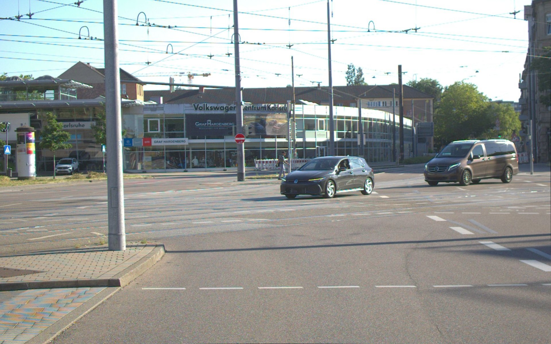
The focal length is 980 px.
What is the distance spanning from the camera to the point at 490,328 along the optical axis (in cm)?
905

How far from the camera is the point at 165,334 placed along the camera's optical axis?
8.55 meters

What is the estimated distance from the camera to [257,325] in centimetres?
914

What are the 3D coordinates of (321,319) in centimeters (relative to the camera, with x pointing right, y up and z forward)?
(47, -145, 950)

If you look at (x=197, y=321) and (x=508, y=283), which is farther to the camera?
(x=508, y=283)

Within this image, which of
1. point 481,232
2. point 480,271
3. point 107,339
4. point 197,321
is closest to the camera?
point 107,339

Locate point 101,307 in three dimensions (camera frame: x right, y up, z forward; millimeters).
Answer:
(-1760, -1415, 10046)

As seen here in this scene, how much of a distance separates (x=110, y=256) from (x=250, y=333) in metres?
5.71

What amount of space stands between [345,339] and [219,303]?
236 cm

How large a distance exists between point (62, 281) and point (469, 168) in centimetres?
3227

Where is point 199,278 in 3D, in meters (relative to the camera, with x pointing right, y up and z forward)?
(-0.94, -1.39, 12.50)

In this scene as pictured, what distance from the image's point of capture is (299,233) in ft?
64.3

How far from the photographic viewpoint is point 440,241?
18.1 metres

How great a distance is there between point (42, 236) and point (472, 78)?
41842mm

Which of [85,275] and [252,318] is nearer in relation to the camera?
[252,318]

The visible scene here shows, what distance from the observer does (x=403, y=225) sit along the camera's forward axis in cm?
2117

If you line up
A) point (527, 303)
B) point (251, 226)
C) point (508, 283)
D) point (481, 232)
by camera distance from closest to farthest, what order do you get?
1. point (527, 303)
2. point (508, 283)
3. point (481, 232)
4. point (251, 226)

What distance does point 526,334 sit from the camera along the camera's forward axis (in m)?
8.76

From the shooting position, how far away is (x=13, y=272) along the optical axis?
488 inches

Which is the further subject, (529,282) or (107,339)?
(529,282)

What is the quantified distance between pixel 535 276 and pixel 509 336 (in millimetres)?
4707

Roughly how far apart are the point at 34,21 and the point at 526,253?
53.7 feet

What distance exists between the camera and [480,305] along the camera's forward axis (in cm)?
1049
